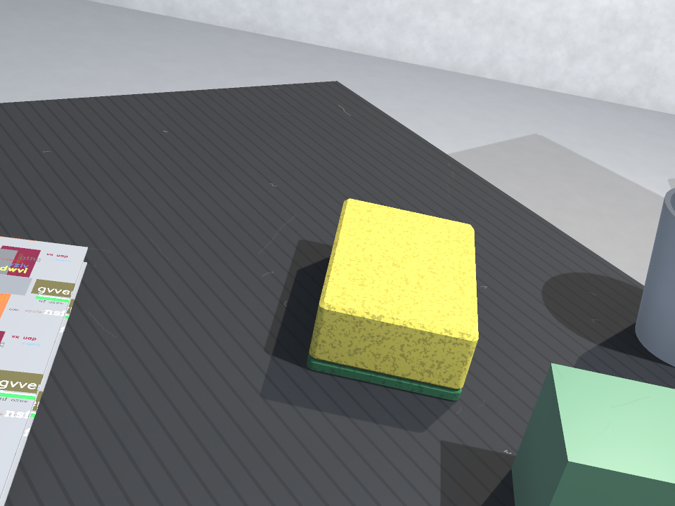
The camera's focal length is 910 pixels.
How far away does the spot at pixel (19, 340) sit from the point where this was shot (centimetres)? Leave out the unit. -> 38.7
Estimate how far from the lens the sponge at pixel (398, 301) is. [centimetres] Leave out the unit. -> 41.7
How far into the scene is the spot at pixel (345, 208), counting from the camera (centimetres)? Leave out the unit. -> 48.9
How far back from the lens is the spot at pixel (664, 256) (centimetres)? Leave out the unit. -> 46.7
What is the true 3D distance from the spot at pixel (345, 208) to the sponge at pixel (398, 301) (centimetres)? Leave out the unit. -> 8.9
